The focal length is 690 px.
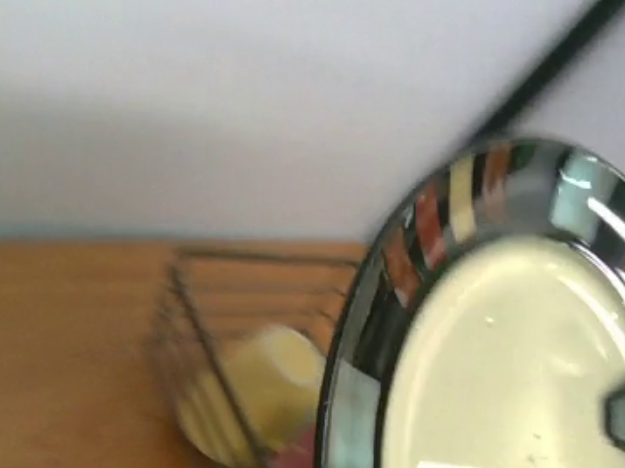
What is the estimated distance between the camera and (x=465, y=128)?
3.041 feet

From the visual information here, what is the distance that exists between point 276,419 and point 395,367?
331 mm

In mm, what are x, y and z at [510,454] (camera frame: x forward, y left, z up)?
(218, -63, -71)

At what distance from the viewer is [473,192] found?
215 millimetres

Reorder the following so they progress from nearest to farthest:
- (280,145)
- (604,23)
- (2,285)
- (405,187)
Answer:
(2,285)
(280,145)
(604,23)
(405,187)

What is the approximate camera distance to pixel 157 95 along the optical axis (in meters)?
0.58

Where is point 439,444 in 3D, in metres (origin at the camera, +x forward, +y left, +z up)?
(0.197, -0.037, -0.061)

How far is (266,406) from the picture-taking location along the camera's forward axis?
19.26 inches

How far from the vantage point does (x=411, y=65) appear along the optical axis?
2.468 ft

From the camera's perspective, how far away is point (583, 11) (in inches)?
34.17

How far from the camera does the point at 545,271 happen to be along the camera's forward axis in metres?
0.24

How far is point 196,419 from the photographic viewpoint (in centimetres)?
52.8

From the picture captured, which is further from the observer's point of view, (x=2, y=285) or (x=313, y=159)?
(x=313, y=159)

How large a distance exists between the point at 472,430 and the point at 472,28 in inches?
24.85

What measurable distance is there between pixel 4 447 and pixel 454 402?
36.5 cm

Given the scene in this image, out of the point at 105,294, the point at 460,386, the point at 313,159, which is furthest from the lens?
the point at 313,159

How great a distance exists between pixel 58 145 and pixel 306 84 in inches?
9.68

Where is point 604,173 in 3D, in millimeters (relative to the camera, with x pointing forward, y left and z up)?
(252, -102, 20)

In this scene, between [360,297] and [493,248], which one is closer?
[360,297]

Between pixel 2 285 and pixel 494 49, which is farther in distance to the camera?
pixel 494 49

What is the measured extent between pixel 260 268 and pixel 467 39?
1.099ft

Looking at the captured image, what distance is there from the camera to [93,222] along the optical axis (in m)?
0.66

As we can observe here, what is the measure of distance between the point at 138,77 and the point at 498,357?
42.1 centimetres
